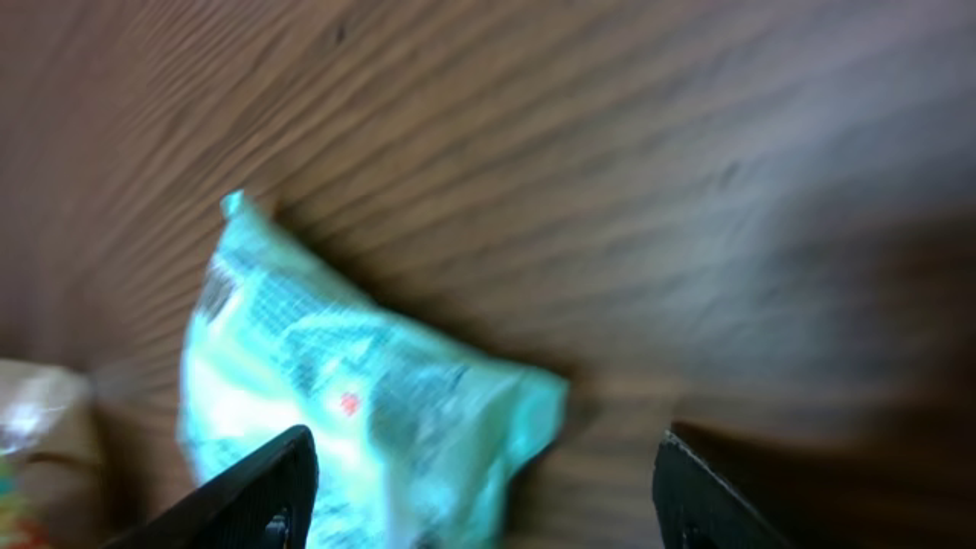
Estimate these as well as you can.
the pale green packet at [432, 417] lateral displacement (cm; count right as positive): -1.1
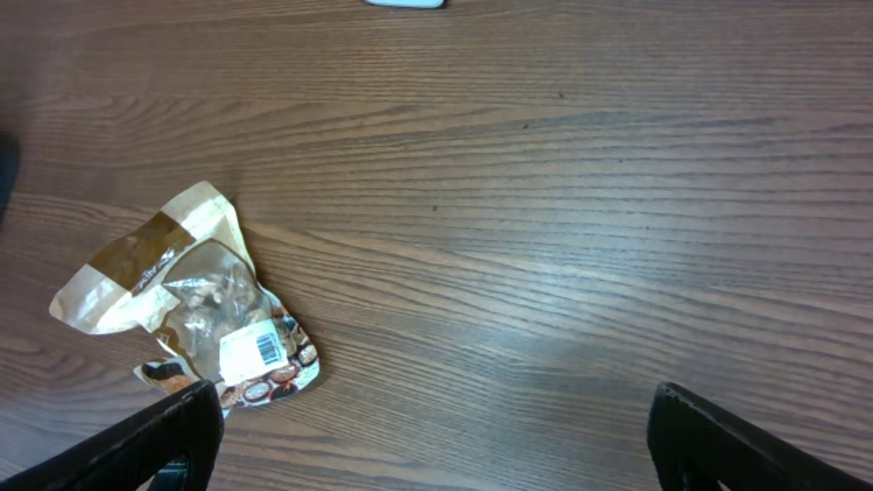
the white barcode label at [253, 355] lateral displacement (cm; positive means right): -14.4
